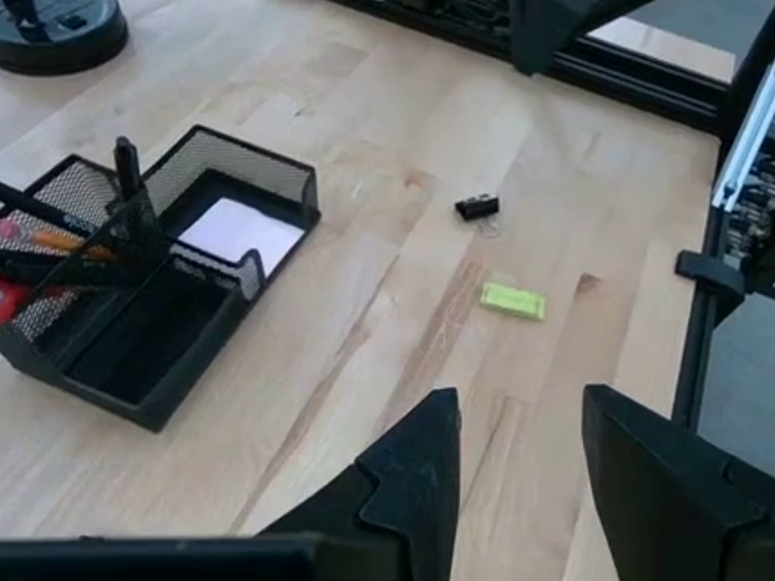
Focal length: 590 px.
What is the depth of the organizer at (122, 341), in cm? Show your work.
True size: about 21.2 cm
Edge pixels: (41, 378), (225, 136)
Size in the image = sqrt((225 - 41)^2 + (378 - 136)^2) = 304 px
Distance from the camera = focal length * true size / size in the image = 590 * 21.2 / 304 = 41.1 cm
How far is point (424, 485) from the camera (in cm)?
6.8
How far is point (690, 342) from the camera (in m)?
0.457
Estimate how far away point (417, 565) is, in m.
0.063
